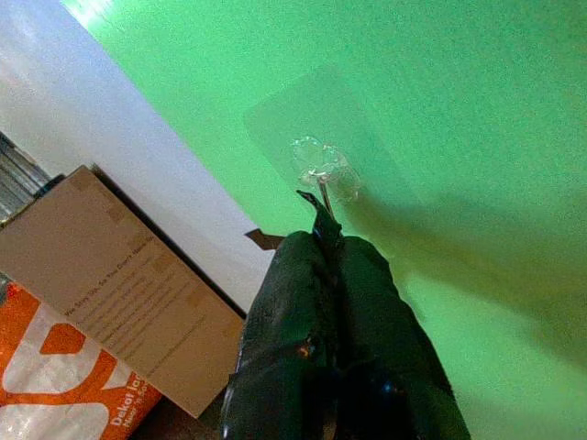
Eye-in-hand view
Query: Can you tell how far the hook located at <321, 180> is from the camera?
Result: About 11.2 centimetres.
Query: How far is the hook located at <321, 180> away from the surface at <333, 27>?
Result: That's roughly 4.9 centimetres.
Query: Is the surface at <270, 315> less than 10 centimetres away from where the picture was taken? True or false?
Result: true
